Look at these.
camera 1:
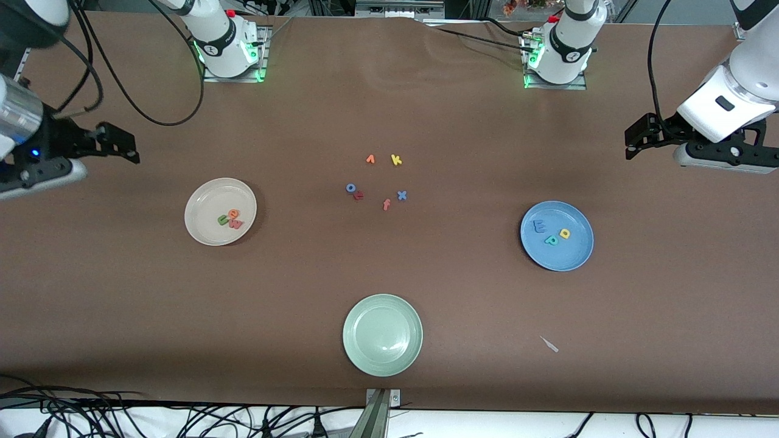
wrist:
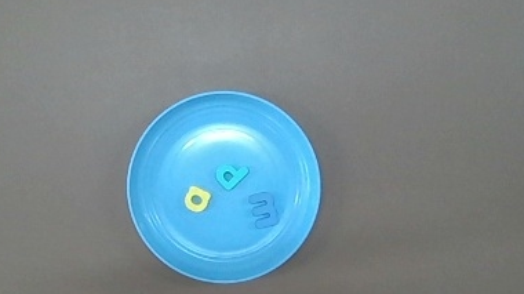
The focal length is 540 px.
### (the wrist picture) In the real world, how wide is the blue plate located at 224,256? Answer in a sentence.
The physical width of the blue plate located at 224,256 comes out to 19.8 cm.

